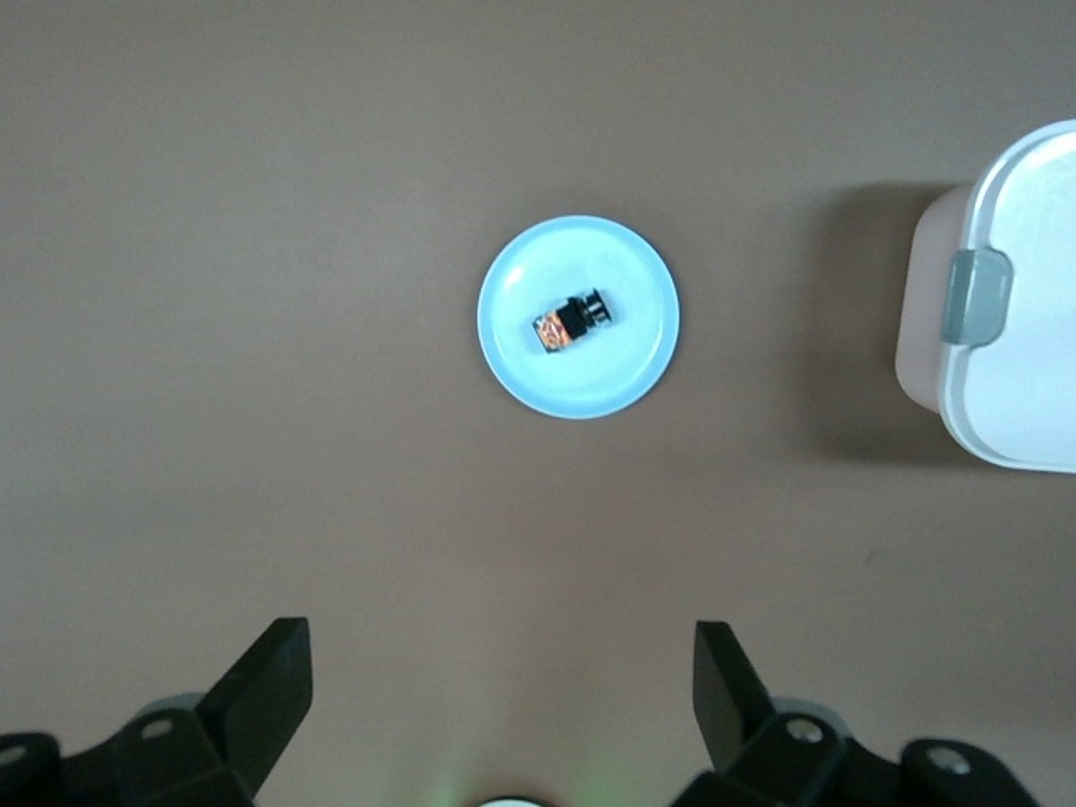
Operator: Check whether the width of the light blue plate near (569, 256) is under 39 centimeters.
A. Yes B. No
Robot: A
